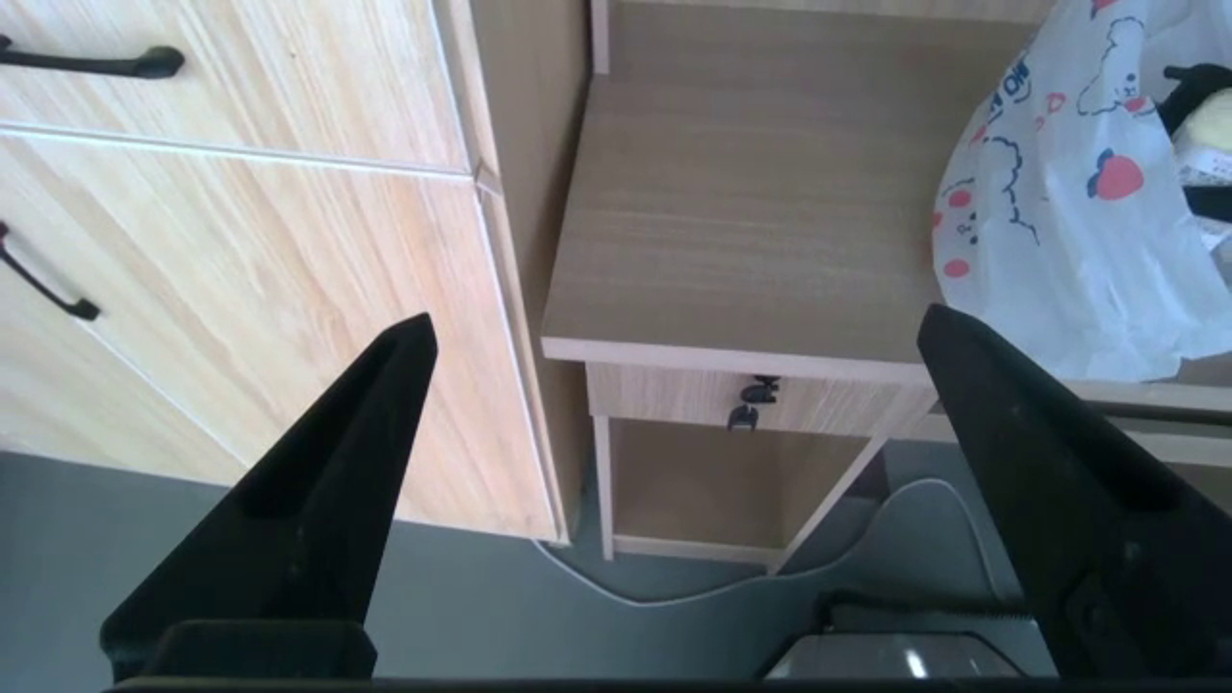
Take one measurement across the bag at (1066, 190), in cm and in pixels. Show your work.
Actual span ≈ 16.4 cm
Edges: (940, 190), (1180, 190)
Span in the image = 1180 − 940 = 240 px
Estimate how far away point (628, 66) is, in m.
0.661
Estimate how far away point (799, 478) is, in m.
0.915
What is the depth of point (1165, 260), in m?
0.366
